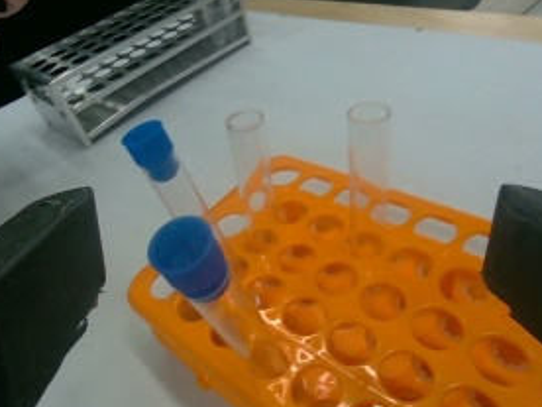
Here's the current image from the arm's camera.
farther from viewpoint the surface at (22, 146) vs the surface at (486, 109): surface at (22, 146)
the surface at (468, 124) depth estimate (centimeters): 32.0
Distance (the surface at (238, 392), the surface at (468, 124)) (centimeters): 26.1
